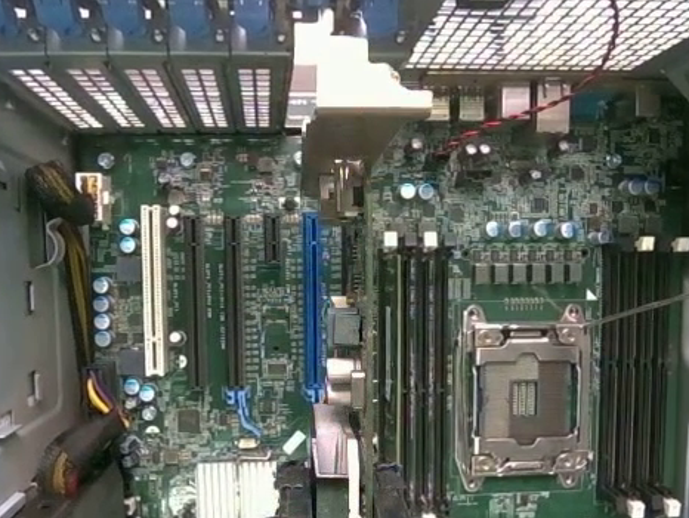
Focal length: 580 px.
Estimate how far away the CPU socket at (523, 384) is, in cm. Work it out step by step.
Actual size ~ 8.3 cm
Edge pixels: (523, 323), (523, 474)
Apparent size = 474 - 323 = 151 px
Distance from the camera = focal length * actual size / apparent size = 580 * 8.3 / 151 = 31.9 cm
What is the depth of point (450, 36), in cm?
23.3
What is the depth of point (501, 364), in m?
0.314
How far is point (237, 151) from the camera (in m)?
0.302
